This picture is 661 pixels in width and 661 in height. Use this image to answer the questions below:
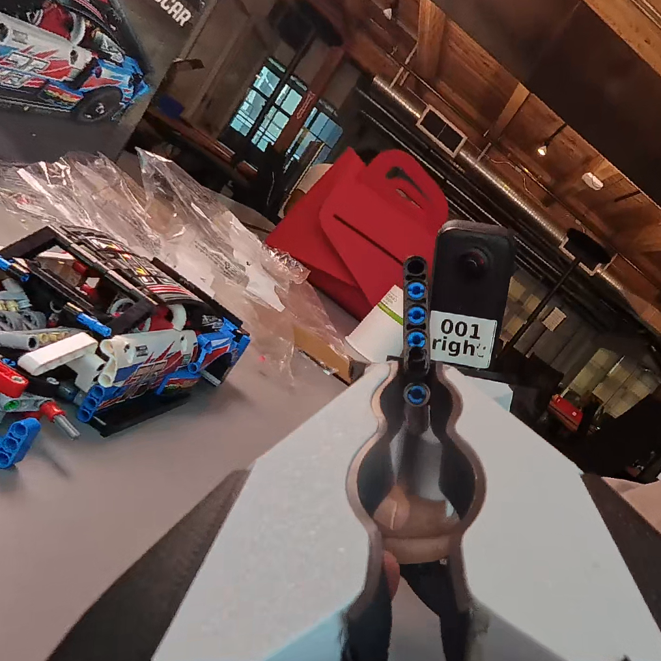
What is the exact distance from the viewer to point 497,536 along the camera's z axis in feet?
0.245

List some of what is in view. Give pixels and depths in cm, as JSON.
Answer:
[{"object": "half-built car", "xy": [17, 339], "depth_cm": 27.4}, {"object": "black beam", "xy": [414, 320], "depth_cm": 14.2}]

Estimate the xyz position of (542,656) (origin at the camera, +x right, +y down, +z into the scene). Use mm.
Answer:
(26, 40, 55)

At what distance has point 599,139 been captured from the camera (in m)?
4.105

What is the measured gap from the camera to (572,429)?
14.111 feet

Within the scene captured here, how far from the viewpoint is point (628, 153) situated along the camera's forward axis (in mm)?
4051

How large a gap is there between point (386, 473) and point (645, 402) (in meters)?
1.480

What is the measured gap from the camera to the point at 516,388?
8.60 inches

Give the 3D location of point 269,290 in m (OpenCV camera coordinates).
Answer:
(-0.057, -0.037, 0.617)

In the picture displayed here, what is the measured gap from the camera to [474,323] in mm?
301

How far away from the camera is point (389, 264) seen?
1.069 metres

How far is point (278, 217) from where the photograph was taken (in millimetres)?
3400
